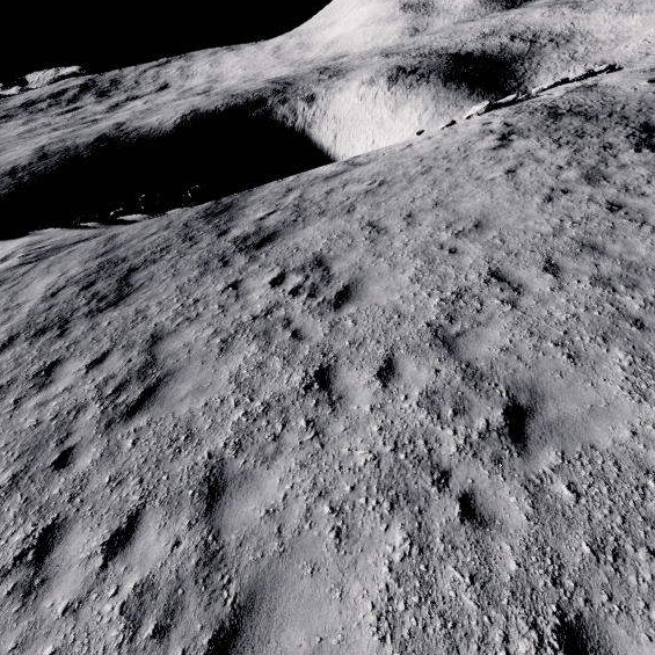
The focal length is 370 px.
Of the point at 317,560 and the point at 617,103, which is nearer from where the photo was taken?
the point at 317,560

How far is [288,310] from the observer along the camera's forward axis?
7.74 meters

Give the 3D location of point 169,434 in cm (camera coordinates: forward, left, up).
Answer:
(569, 240, -162)

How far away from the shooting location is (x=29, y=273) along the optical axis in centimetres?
1224

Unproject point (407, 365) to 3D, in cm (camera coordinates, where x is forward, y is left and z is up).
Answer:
(589, -127, -60)

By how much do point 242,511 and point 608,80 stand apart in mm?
25982

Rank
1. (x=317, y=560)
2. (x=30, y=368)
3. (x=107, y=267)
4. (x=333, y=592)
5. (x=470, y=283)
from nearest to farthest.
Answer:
1. (x=333, y=592)
2. (x=317, y=560)
3. (x=470, y=283)
4. (x=30, y=368)
5. (x=107, y=267)

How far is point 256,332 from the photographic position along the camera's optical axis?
733cm

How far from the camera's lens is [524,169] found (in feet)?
37.4

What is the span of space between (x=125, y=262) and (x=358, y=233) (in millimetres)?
7213

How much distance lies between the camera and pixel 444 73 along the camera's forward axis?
76.3 metres

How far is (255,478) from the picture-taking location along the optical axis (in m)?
4.84

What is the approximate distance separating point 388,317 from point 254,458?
346 centimetres

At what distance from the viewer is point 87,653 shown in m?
3.70

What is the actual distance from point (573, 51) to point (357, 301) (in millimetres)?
104288

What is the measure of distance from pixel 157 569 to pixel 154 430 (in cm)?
211

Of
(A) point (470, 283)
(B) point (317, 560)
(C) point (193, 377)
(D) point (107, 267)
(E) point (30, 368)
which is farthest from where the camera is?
(D) point (107, 267)

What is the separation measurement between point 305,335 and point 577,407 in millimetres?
4339

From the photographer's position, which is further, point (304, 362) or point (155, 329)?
point (155, 329)

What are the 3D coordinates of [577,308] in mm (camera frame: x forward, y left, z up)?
(6169, -4193, 313)

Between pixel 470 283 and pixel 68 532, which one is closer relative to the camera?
pixel 68 532

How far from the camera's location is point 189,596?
3.91m

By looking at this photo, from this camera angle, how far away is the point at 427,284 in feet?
24.7
